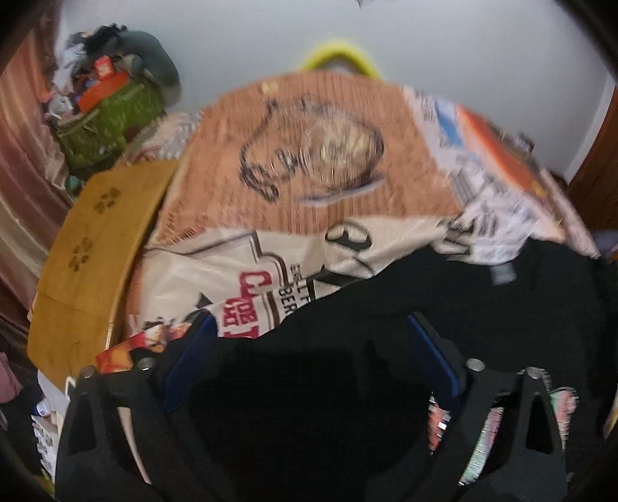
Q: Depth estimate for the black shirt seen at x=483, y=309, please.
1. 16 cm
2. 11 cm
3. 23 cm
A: 1.
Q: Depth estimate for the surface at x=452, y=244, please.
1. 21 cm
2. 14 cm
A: 1.
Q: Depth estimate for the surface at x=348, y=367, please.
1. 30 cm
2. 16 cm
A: 2.
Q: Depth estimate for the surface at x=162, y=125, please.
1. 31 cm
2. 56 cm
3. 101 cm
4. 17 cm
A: 2.
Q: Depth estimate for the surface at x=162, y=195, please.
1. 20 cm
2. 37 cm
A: 2.
